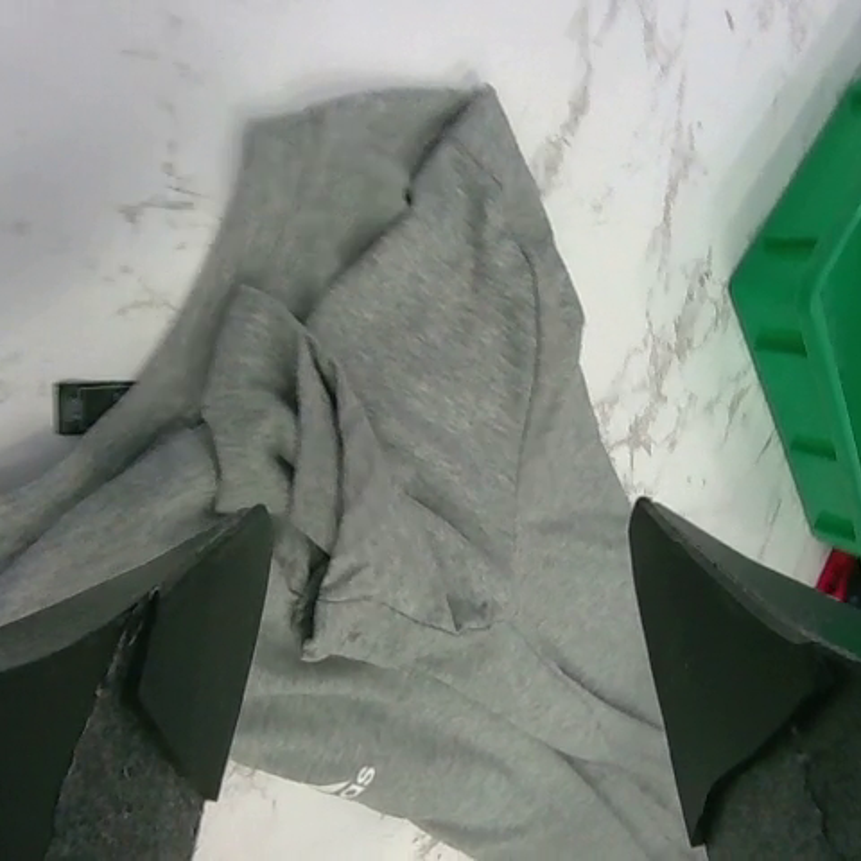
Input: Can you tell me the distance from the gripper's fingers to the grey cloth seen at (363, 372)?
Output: The separation between the fingertips and the grey cloth seen at (363, 372) measures 135 mm.
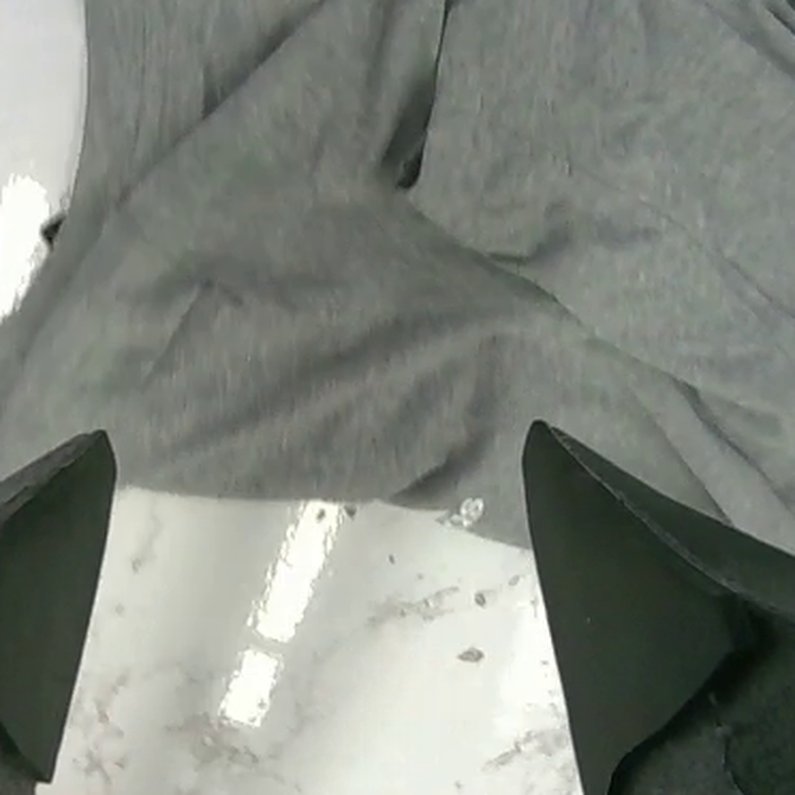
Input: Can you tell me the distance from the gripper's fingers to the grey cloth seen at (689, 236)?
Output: The separation between the fingertips and the grey cloth seen at (689, 236) measures 248 mm.
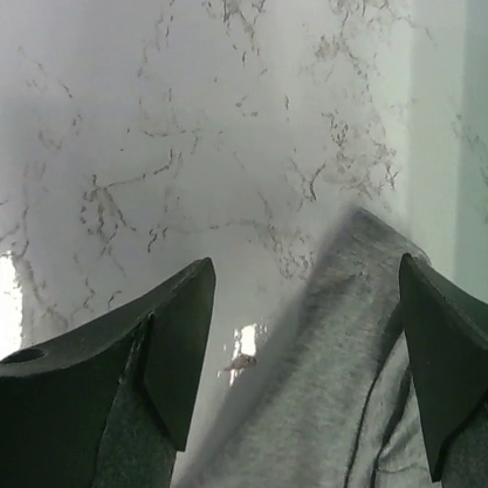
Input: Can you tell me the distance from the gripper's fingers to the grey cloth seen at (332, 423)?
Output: The separation between the fingertips and the grey cloth seen at (332, 423) measures 76 mm.
